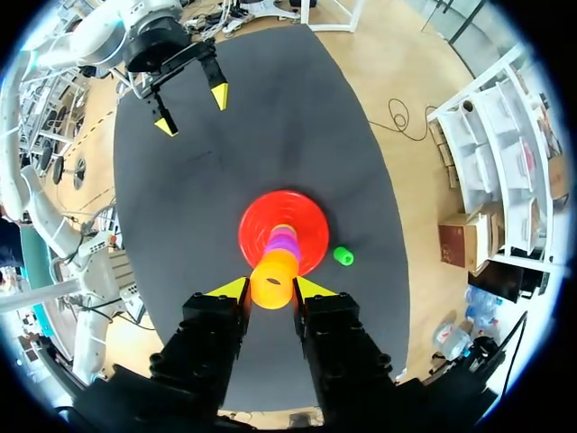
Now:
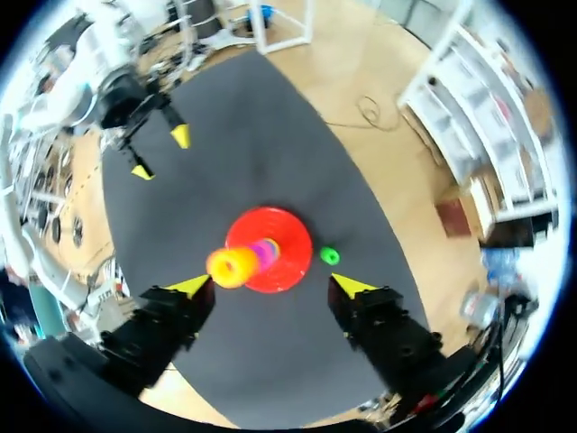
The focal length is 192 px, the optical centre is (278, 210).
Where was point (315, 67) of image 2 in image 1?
[355, 58]
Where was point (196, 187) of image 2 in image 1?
[219, 154]
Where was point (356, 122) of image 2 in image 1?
[385, 122]
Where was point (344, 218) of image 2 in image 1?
[365, 221]
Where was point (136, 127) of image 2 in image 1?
[169, 75]
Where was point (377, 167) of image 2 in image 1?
[394, 172]
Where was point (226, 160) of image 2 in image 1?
[258, 133]
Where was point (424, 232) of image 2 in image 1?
[422, 247]
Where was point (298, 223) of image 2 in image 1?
[321, 216]
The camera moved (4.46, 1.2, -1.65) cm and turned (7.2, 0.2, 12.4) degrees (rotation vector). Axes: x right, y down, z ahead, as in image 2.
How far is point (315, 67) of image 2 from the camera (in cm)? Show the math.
Same point in image 1: (355, 58)
Lens distortion: too large to triangulate
Depth by eye ≈ 122.6 cm
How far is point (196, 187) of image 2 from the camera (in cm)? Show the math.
Same point in image 1: (219, 154)
Lens distortion: too large to triangulate
Depth by eye ≈ 40.8 cm
